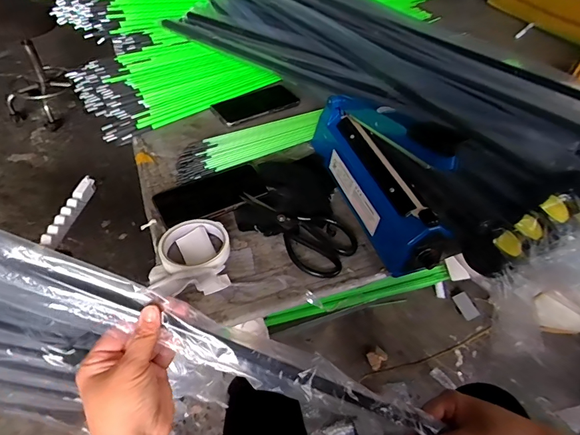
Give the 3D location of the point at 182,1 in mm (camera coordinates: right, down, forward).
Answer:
(-263, -529, 944)

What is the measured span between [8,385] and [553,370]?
1.272 meters

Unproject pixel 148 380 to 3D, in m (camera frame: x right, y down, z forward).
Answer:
(-0.111, 0.128, 0.303)

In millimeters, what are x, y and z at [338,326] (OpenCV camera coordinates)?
(148, 336, 1182)

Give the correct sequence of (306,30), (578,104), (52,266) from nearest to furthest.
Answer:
(52,266)
(578,104)
(306,30)

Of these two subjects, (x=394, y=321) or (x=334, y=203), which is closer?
(x=334, y=203)

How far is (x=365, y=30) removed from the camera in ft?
2.376

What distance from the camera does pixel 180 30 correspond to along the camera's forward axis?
0.880 m

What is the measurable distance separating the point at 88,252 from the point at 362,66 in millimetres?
1203

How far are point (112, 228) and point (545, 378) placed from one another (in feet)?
4.936

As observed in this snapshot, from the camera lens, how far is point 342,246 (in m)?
0.526

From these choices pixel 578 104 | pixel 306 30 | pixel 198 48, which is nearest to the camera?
pixel 578 104

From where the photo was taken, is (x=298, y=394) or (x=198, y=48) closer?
(x=298, y=394)

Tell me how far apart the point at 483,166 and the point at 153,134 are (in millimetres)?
524

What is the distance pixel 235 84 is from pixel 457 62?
1.277 ft

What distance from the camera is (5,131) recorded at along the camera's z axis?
175.3cm

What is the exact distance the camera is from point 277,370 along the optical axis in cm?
35.0

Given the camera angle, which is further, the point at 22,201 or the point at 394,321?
the point at 22,201

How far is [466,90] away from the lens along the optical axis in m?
0.553

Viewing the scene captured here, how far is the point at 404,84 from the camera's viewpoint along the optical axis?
1.956 ft

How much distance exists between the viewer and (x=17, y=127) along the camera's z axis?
179.4 cm

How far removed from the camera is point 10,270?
0.311 meters

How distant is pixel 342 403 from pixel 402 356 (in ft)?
2.885
